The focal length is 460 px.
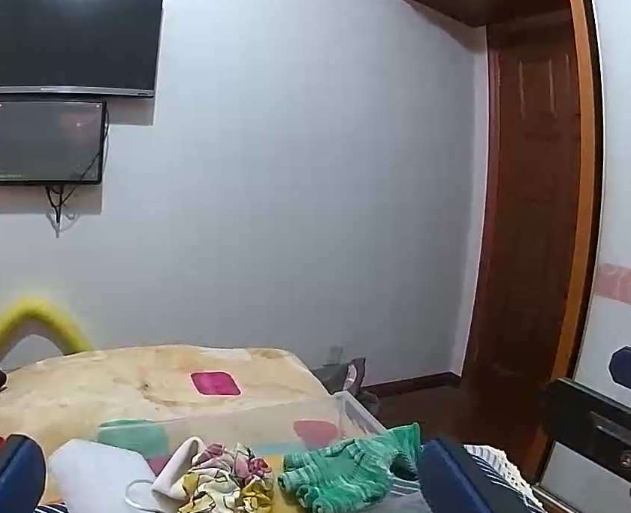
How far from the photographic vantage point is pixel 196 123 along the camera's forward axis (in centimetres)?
161.0

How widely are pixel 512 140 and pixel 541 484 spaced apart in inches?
63.91

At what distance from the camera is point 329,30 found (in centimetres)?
185.5

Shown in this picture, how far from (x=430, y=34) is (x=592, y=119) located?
1.238m

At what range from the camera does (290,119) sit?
5.932 ft

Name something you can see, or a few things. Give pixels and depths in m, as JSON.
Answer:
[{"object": "floral cloth", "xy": [221, 500], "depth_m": 0.253}, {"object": "folded white cloth", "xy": [105, 490], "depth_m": 0.233}, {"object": "yellow blanket", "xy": [157, 381], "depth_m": 0.824}, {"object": "TV", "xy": [56, 39], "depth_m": 1.242}]

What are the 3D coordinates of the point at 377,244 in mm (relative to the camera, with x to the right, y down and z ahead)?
(286, -58, 2117)

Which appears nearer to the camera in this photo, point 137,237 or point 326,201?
point 137,237

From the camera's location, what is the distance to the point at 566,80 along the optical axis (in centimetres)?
187.8

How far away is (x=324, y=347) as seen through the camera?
2047mm

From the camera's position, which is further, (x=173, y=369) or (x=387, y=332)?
(x=387, y=332)

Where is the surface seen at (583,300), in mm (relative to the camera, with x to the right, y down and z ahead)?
(832, 108, 1249)

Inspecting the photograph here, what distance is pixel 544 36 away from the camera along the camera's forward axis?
6.397 feet

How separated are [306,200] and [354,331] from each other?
2.159 feet

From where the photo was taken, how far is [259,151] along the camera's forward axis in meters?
1.755

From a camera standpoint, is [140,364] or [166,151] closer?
[140,364]

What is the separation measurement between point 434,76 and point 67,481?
7.776ft

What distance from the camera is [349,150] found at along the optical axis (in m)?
1.973
